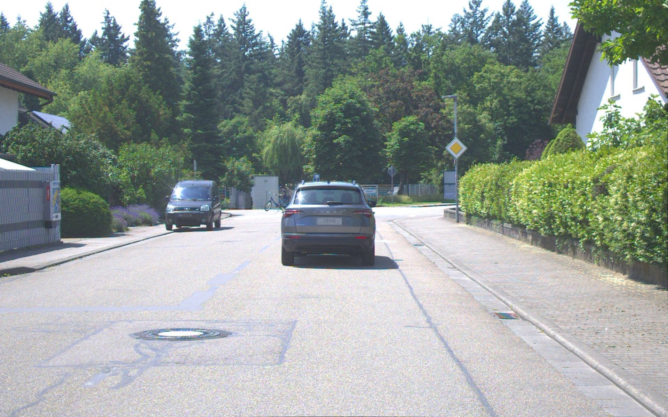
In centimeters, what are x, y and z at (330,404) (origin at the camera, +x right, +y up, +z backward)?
(-1, -136, -816)

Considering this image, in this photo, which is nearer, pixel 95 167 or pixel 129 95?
pixel 95 167

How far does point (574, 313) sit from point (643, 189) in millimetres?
3205

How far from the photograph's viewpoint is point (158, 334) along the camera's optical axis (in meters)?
11.8

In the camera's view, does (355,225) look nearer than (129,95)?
Yes

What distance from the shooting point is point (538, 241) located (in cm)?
2821

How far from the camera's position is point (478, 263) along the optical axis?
23.0 meters

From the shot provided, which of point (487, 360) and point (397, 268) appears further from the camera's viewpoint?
point (397, 268)

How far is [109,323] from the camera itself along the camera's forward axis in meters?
12.8

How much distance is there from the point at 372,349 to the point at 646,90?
24535 millimetres

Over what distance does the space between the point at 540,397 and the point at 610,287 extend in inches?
341

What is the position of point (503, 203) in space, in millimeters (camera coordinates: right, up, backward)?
(4833, 19, -33456)

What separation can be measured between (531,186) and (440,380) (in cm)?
1795

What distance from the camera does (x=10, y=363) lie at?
984 centimetres

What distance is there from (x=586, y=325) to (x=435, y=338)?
75.1 inches

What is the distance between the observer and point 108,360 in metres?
10.0

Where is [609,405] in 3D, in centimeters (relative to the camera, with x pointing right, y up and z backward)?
(195, -141, -839)

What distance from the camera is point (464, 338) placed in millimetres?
11916

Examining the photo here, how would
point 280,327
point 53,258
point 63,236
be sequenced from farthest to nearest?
1. point 63,236
2. point 53,258
3. point 280,327

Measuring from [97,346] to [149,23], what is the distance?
2255 inches

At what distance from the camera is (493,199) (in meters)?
35.9

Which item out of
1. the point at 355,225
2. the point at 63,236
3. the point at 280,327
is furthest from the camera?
the point at 63,236

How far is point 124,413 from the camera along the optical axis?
308 inches
